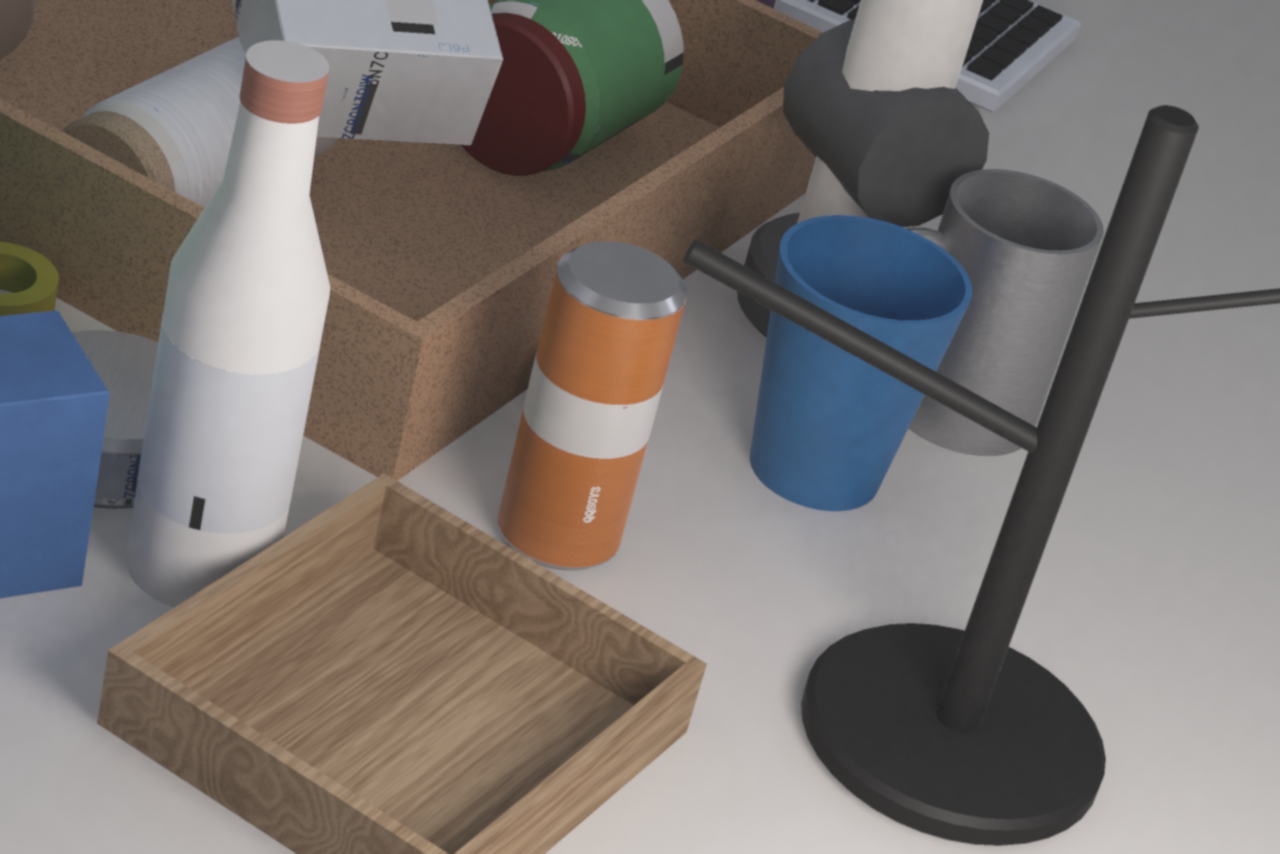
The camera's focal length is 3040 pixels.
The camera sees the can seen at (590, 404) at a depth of 1.21m.
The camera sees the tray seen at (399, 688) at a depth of 1.17m.
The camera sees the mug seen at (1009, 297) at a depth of 1.35m.
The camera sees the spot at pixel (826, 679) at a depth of 1.22m.
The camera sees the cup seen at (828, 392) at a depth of 1.30m.
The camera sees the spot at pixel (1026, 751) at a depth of 1.21m.
